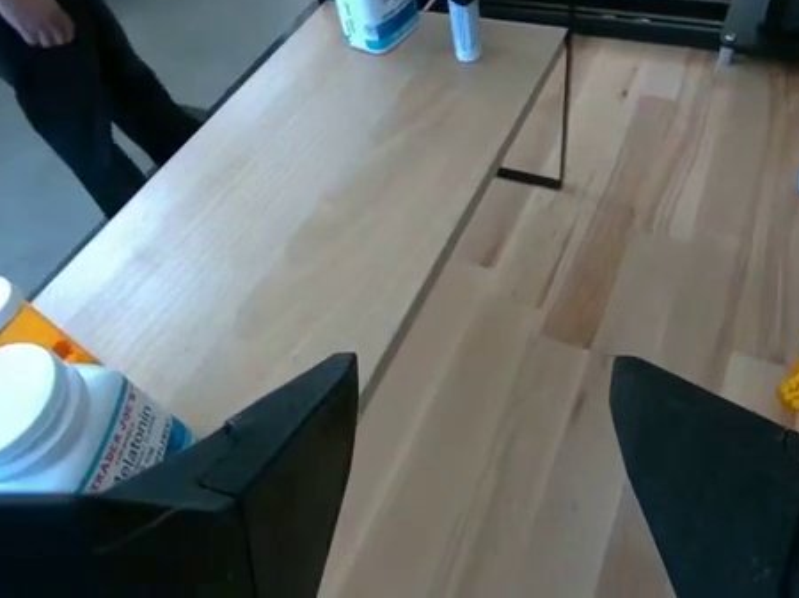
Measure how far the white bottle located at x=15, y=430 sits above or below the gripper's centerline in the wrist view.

Down by 3.9 centimetres.

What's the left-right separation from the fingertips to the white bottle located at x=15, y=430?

Left by 13.2 centimetres.

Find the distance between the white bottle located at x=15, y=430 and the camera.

Approximately 16.1 centimetres.

